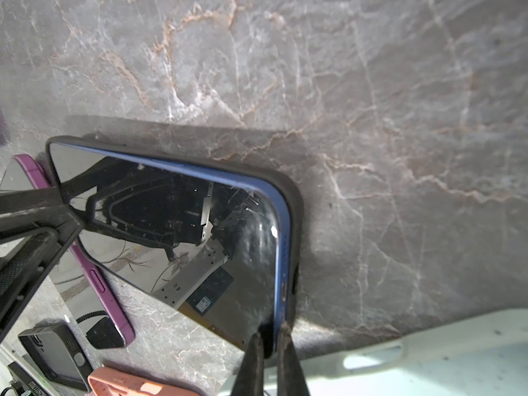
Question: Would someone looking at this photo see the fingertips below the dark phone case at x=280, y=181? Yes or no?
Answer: Yes.

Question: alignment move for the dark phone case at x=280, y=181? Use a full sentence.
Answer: Relative to where the gripper currently aims, the dark phone case at x=280, y=181 lies 0.01 meters to the right and 0.06 meters up.

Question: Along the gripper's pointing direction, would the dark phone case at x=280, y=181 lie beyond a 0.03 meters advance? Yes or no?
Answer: No

